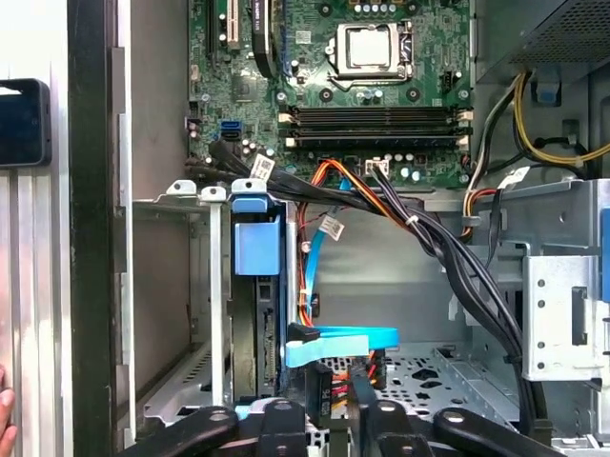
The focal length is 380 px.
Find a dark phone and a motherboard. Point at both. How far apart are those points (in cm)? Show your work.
Dark phone: pixel (24, 107), depth: about 33.5 cm
Motherboard: pixel (358, 83), depth: about 32.3 cm
Offset in the image plane: about 29.9 cm
Depth offset = 33.5 - 32.3 = 1.2 cm
Straight-line distance = sqrt(offset in the image plane^2 + depth offset^2) = sqrt(29.9^2 + 1.2^2) = 29.9 cm
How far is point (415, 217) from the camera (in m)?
0.271
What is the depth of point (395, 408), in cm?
11.1
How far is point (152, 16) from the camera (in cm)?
25.7
